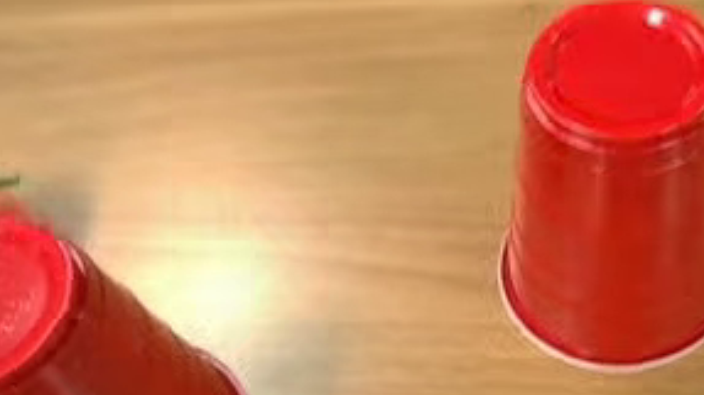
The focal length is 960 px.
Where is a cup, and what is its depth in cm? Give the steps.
Position in the image: (619, 273)
Opposite edges: (619, 1), (619, 369)
Size in the image = 369 - 1 = 368 px
True size ≈ 13.6 cm
Depth = focal length × true size / size in the image = 960 × 13.6 / 368 = 35.5 cm
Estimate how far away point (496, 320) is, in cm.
38.4
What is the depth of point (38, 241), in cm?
28.4
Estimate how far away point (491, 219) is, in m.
0.410
